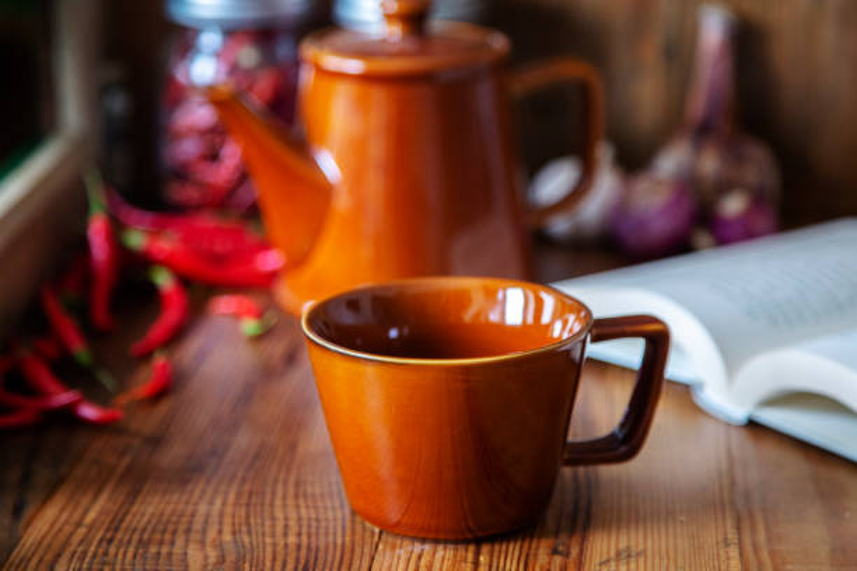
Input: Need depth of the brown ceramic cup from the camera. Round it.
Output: 50 centimetres
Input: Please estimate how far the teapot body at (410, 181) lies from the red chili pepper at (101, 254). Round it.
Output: 17 centimetres
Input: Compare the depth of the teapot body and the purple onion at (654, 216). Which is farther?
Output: the purple onion
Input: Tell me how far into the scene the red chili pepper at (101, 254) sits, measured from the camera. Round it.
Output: 77 centimetres
